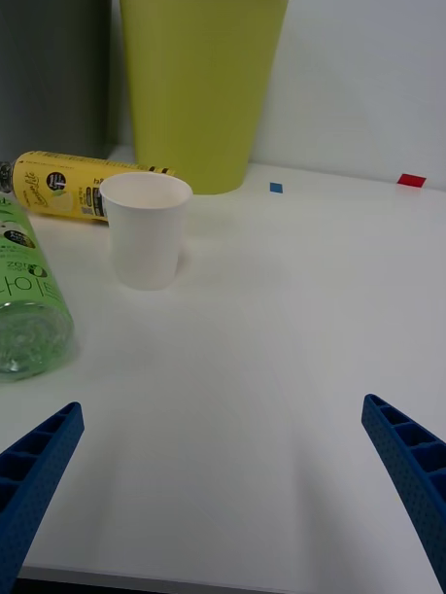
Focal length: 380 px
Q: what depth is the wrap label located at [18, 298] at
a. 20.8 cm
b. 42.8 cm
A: a. 20.8 cm
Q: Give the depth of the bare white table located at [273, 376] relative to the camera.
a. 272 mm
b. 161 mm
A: a. 272 mm
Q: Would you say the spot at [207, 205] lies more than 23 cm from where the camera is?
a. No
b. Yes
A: b. Yes
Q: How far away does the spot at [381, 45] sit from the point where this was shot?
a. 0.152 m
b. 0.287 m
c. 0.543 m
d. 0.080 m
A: c. 0.543 m
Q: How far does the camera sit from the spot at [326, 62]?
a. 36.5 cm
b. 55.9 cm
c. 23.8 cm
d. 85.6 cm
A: b. 55.9 cm
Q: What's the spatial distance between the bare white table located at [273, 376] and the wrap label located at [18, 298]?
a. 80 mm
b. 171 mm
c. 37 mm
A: b. 171 mm
